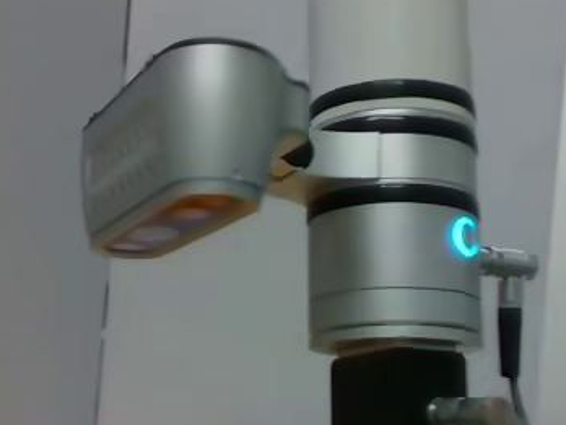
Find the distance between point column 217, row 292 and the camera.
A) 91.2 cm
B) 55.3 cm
A
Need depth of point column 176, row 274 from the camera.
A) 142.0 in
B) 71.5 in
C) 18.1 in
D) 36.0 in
D
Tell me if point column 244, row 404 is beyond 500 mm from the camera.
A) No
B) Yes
B
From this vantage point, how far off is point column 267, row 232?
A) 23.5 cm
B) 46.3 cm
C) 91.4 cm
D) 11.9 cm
C
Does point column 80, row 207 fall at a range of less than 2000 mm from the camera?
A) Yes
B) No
A
